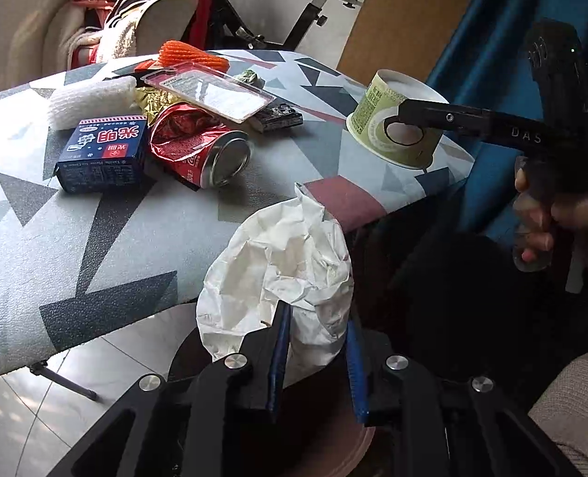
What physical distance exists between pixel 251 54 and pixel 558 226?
0.709 m

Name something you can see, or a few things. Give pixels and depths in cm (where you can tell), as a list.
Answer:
- crushed red can [205,148]: 22.2 cm
- clear plastic tray [214,93]
- small dark packet [277,115]: 34.9 cm
- blue box [102,157]: 20.1 cm
- round brown bin [316,459]: 29.8 cm
- crumpled white paper bag [280,269]: 13.1 cm

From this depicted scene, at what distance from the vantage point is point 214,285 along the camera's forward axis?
137mm

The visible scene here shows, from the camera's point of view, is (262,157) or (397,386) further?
(262,157)

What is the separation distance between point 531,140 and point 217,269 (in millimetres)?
188

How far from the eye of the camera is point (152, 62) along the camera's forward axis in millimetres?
404

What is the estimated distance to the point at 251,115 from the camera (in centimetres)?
30.8

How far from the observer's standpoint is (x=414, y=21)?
61.1cm

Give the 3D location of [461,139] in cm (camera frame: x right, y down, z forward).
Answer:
(43.0, -25.9, 62.0)

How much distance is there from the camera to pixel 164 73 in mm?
315

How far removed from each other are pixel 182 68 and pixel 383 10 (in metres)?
0.662

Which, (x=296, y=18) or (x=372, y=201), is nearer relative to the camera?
(x=372, y=201)

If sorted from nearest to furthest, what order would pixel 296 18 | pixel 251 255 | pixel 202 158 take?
pixel 251 255 → pixel 202 158 → pixel 296 18

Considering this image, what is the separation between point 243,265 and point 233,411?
0.080 m

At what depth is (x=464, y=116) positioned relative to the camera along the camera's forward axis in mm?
143

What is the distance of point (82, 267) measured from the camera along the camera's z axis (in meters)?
0.178

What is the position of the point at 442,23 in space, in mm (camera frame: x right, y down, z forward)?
(423, -637, 579)

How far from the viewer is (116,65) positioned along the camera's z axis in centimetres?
42.9
